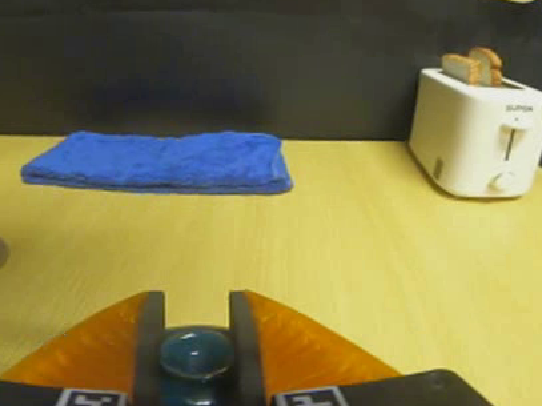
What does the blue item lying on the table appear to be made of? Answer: Soft, fuzzy fabric
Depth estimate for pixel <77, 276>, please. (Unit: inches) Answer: 14.2 inches
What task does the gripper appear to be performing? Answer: Grasping or holding a dark, rounded object
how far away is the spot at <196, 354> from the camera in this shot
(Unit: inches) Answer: 4.4 inches
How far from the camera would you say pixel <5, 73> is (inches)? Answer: 22.1 inches
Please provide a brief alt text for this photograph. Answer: Gripper above a tabletop with household items
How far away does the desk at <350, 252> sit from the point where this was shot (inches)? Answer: 16.7 inches
